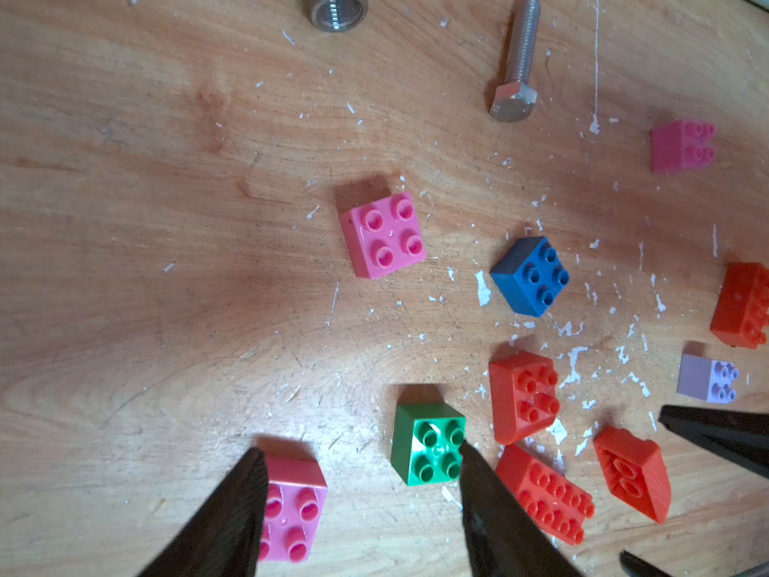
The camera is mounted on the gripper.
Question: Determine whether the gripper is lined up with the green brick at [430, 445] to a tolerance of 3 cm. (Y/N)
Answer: N

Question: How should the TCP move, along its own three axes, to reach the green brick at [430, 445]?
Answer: 3.6 cm right; 5.1 cm down; 4.5 cm forward

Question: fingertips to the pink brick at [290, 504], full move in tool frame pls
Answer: 2.8 cm left; 5.5 cm down; 2.1 cm forward

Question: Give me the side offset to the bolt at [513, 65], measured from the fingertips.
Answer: 8.8 cm right

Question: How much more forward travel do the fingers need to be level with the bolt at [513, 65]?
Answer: roughly 15.1 cm

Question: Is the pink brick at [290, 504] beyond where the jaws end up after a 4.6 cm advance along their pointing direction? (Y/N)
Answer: N

